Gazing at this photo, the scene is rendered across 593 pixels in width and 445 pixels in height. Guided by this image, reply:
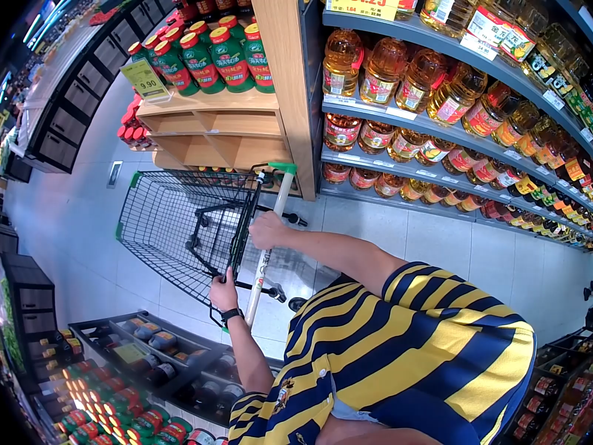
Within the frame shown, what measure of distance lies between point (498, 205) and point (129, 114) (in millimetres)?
2343

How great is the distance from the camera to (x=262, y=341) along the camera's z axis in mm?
1389

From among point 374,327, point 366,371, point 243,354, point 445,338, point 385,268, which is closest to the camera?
point 445,338

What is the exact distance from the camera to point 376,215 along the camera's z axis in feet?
4.801

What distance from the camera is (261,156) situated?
45.21 inches

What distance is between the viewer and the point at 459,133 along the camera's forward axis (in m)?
0.628

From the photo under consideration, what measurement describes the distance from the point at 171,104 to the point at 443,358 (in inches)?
37.69

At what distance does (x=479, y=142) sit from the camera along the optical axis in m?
0.622

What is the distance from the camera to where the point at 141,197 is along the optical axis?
3.152 feet

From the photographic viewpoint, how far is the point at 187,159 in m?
1.218

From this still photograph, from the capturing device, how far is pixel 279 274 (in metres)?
1.453

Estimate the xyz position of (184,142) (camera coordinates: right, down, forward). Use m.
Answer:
(-0.647, -0.451, 1.137)

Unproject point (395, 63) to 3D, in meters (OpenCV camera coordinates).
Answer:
(0.275, -0.458, 0.493)

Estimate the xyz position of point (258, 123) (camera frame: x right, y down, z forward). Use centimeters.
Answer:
(-14.0, -35.8, 77.1)

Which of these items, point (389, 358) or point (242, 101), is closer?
point (389, 358)

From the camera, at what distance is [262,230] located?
1.895 feet

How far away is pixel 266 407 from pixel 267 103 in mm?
734

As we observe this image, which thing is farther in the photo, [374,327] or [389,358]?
[374,327]

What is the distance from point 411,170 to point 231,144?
93.7cm

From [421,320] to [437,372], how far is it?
0.068m

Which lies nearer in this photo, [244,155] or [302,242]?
[302,242]

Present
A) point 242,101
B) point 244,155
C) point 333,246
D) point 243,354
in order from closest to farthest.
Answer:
1. point 333,246
2. point 243,354
3. point 242,101
4. point 244,155

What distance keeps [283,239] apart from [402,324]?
34.9cm
